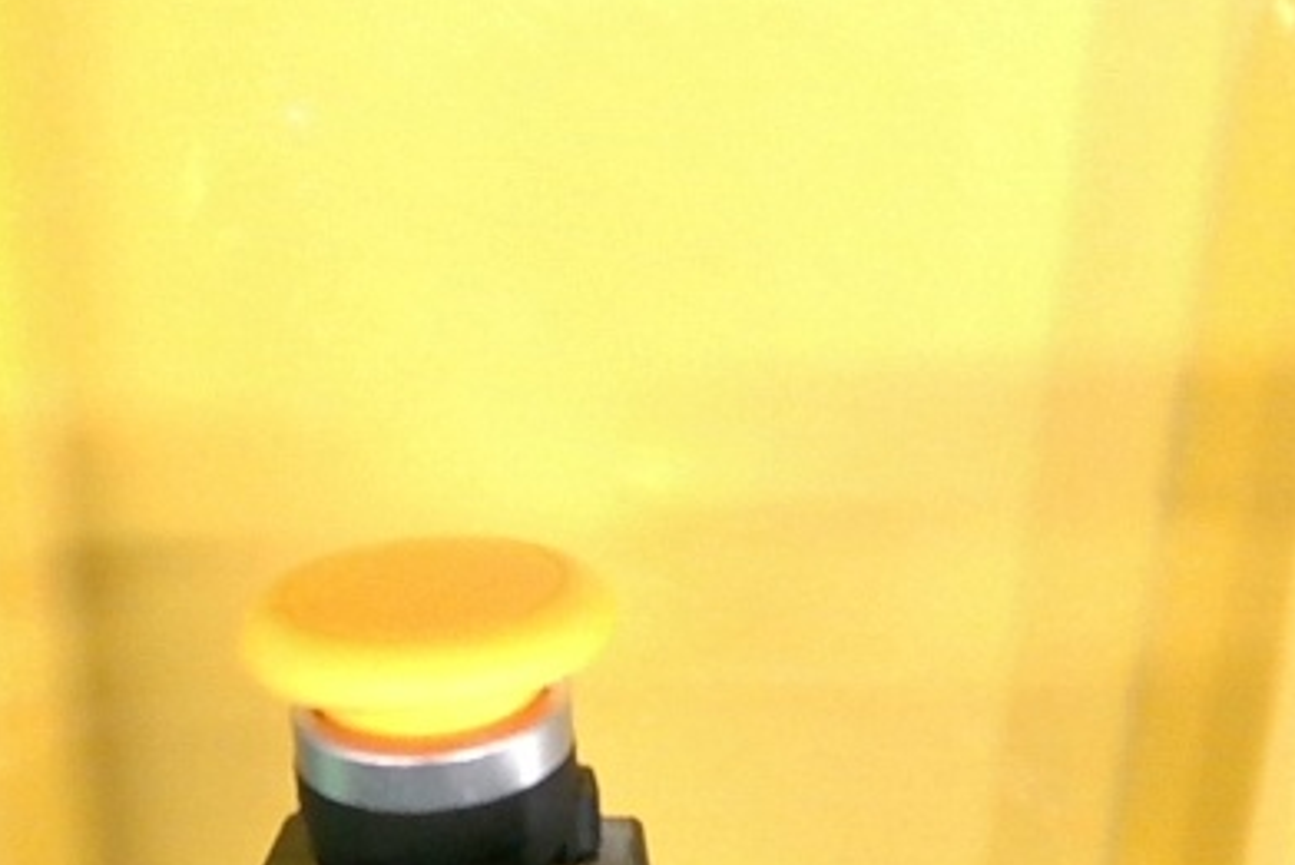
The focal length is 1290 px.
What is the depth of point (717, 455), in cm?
24.7
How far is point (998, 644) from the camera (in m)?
0.268
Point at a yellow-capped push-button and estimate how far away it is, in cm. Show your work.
Pixel: (418, 641)
Endpoints: (243, 642), (601, 642)
Apparent size = 601 − 243 = 358 px
Physical size ≈ 3.7 cm
Depth = focal length × physical size / apparent size = 1290 × 3.7 / 358 = 13.3 cm
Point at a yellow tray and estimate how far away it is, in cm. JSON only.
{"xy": [799, 137], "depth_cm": 23.3}
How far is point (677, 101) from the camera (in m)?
0.228
